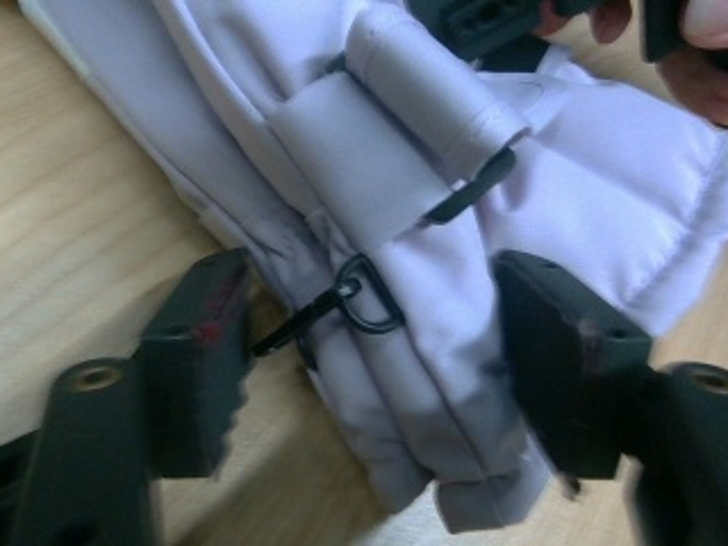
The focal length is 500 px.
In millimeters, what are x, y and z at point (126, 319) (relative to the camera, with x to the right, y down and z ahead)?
(-49, 10, 99)

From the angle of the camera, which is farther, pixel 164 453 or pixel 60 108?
pixel 60 108

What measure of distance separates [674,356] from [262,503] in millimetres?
137

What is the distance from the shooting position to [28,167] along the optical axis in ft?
0.342

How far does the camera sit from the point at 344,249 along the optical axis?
0.293 feet

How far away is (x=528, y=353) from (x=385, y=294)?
0.085ft

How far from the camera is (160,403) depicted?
0.220ft

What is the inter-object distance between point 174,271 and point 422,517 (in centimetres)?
7.2

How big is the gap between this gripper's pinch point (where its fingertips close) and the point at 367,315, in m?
0.026

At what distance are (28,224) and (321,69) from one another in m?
0.069

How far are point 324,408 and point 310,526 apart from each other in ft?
0.076

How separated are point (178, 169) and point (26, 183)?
37 mm

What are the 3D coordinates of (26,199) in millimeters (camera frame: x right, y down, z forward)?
(-73, -16, 101)

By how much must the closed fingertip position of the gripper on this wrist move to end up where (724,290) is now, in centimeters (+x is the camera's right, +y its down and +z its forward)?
(13.1, -0.1, 7.6)

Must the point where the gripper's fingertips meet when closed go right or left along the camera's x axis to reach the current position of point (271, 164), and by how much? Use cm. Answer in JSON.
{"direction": "left", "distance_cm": 1.8}

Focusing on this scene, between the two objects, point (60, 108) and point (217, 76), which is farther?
point (60, 108)

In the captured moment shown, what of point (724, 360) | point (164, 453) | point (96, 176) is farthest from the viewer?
point (724, 360)

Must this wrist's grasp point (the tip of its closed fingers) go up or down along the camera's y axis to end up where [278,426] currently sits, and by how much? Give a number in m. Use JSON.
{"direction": "down", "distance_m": 0.025}

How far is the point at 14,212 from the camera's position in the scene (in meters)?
0.099

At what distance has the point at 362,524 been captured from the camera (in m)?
0.100

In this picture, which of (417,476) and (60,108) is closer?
(417,476)

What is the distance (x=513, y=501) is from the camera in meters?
0.085

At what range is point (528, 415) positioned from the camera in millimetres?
85

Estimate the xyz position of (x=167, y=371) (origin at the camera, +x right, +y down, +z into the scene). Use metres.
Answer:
(-0.027, 0.014, 0.066)

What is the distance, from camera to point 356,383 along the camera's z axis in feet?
0.295

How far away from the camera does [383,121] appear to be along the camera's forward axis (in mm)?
85

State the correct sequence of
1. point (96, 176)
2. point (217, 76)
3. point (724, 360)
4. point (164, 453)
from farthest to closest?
point (724, 360)
point (96, 176)
point (217, 76)
point (164, 453)
